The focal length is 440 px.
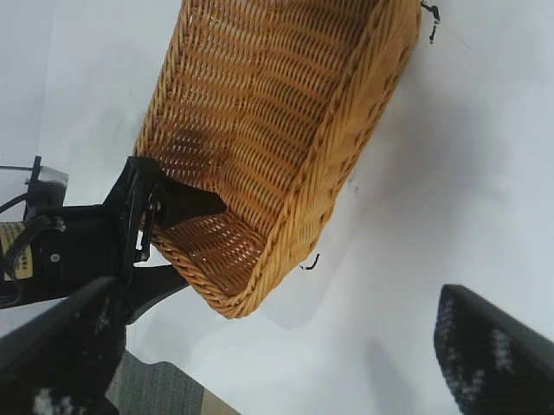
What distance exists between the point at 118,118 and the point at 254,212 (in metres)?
0.265

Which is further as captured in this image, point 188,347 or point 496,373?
point 188,347

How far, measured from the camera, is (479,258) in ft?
0.955

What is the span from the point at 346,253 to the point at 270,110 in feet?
0.472

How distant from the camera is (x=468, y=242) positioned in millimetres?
295

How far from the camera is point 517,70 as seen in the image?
27.5 cm

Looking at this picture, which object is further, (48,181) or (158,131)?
(48,181)

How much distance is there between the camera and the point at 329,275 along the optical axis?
0.365 meters

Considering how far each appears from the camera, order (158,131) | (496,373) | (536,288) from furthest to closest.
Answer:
(158,131) → (536,288) → (496,373)

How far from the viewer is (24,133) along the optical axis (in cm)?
70.6

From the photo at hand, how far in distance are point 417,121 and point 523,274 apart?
0.121 m

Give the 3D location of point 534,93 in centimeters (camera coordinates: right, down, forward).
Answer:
(14.9, -6.7, 27.0)

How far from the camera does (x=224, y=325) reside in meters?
0.443

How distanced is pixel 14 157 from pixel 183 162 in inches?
17.86

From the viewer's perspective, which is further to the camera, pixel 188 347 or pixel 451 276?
pixel 188 347

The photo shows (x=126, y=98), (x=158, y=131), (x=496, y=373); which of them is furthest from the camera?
(x=126, y=98)

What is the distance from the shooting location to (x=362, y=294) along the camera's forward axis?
1.135 feet

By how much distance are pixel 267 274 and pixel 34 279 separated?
6.17 inches

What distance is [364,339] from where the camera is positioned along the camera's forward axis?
0.345 meters

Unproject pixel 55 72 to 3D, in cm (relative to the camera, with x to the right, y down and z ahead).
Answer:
(-34.8, -19.9, 66.6)

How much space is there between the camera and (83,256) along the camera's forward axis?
0.311 meters

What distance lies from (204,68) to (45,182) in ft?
1.471

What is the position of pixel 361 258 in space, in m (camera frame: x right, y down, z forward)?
(0.058, 0.043, 0.346)
